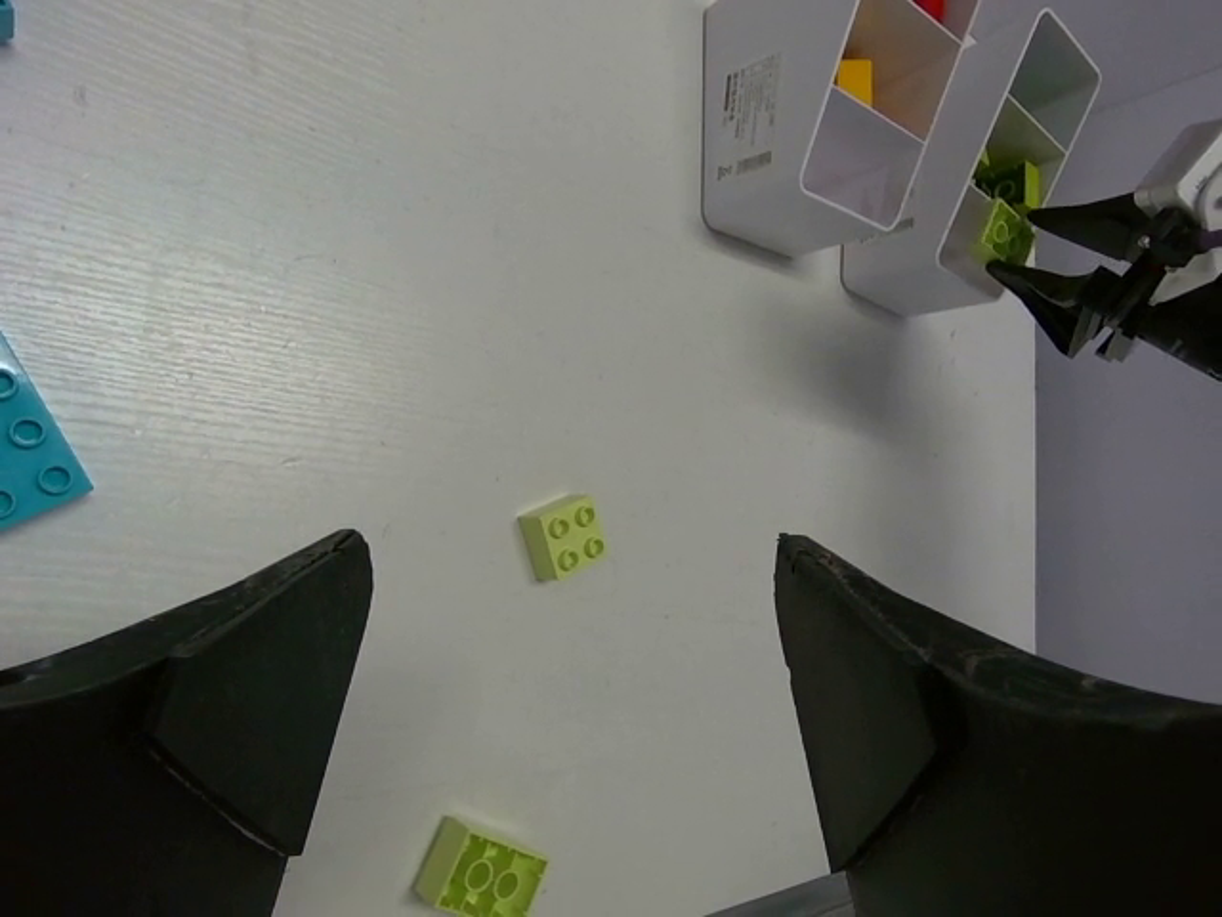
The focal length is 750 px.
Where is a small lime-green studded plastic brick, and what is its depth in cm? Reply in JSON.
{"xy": [562, 533], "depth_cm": 34.8}
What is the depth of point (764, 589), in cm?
46.6
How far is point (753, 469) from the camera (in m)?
0.465
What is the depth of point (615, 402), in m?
0.399
